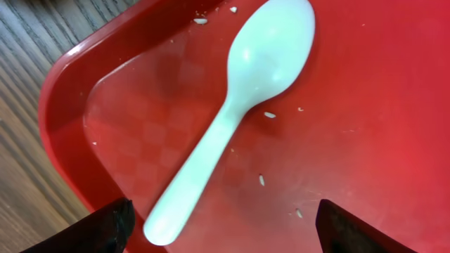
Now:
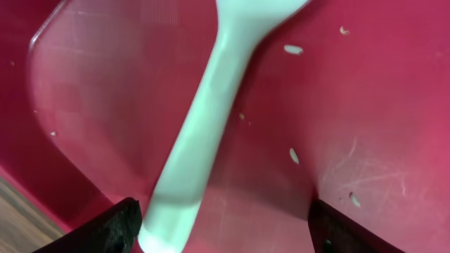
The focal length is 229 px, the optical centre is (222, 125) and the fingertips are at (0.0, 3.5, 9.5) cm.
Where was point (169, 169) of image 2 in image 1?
[177, 180]
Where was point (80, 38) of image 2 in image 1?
[131, 85]
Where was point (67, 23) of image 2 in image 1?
[125, 74]
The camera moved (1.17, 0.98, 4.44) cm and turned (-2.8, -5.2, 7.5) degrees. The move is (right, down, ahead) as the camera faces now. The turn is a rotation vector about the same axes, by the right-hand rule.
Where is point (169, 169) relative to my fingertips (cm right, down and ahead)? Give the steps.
In image 1: (177, 180)
Lens distortion: small
Without the rotation = (177, 180) rotated by (2.8, 5.2, -7.5) degrees = (205, 172)
Shift in x = 205 - 169 = 36 px
Pixels from centre = 205 - 222 = -17 px
Depth = (focal length * move right - pixels from centre * move ahead) / shift = (229 * 1.17 - (-17) * 4.44) / 36 = (267.93 - (-75.48)) / 36 = 343.41 / 36 = 9.5 cm
Right of the camera = (x - centre x) * depth / focal length = (169 - 222) * 9.5 / 229 = -2.2 cm
Down from the camera = (y - centre y) * depth / focal length = (169 - 125) * 9.5 / 229 = 1.8 cm
From the fingertips = (right, down, depth) - fingertips = (-2.2, 1.8, 9.5) - (0.0, 3.5, 9.5) = (-2.2, -1.7, 0.0) cm
Between the fingers? maybe
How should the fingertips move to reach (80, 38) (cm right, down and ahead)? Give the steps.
In image 1: (131, 85)
Lens distortion: small
Without the rotation = (131, 85) rotated by (2.8, 5.2, -7.5) degrees = (149, 86)
Shift in x = 149 - 80 = 69 px
Pixels from centre = 149 - 222 = -73 px
Depth = (focal length * move right - pixels from centre * move ahead) / shift = (229 * 1.17 - (-73) * 4.44) / 69 = (267.93 - (-324.12)) / 69 = 592.05 / 69 = 8.6 cm
Right of the camera = (x - centre x) * depth / focal length = (80 - 222) * 8.6 / 229 = -5.3 cm
Down from the camera = (y - centre y) * depth / focal length = (38 - 125) * 8.6 / 229 = -3.3 cm
From the fingertips = (right, down, depth) - fingertips = (-5.3, -3.3, 8.6) - (0.0, 3.5, 9.5) = (-5.3, -6.8, -0.9) cm
Between the fingers? no
